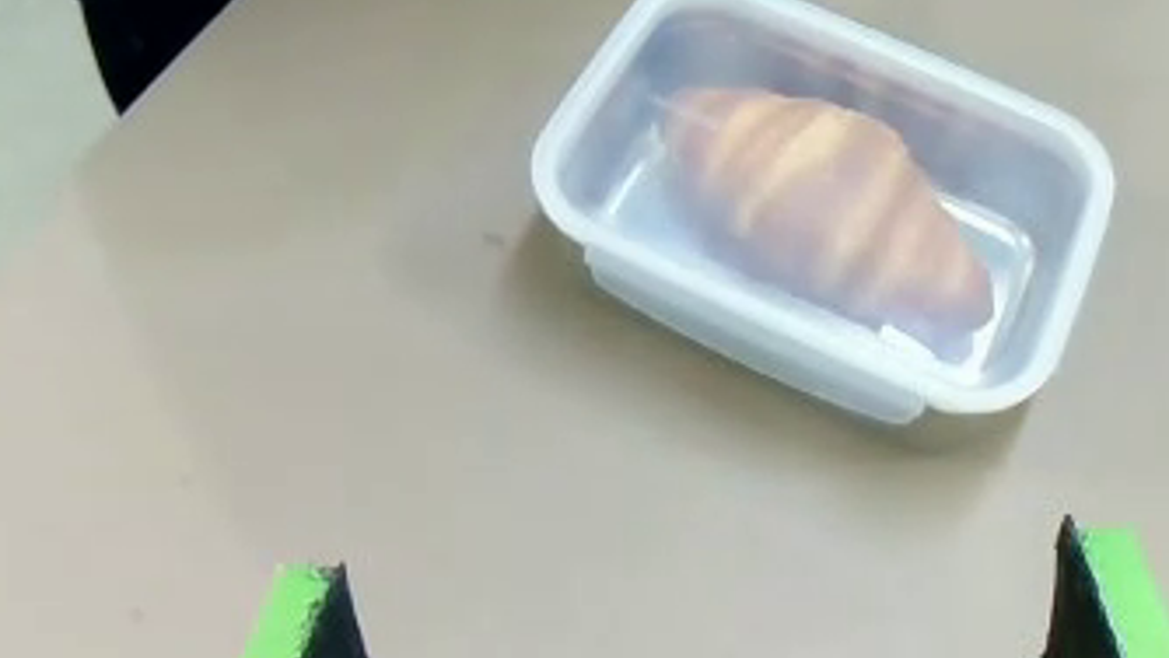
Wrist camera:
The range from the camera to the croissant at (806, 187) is 46 centimetres.
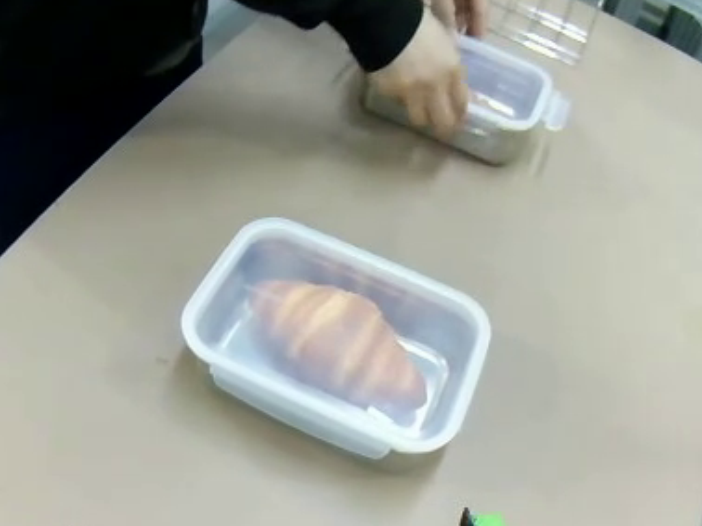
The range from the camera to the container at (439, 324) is 47 centimetres.
